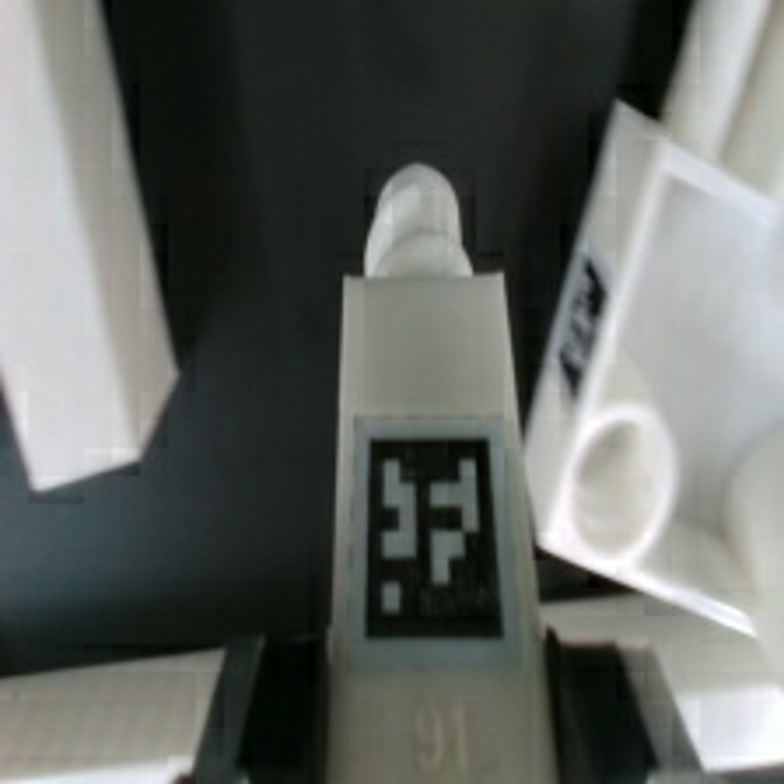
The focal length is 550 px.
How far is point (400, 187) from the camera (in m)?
0.107
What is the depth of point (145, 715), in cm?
19.3
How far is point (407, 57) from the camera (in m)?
0.157
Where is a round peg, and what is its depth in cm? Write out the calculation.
Location: (414, 222)
Opposite edges: (376, 220), (460, 220)
Size in the image = 460 − 376 = 84 px
Physical size ≈ 1.6 cm
Distance from the camera = focal length × physical size / size in the image = 550 × 1.6 / 84 = 10.5 cm
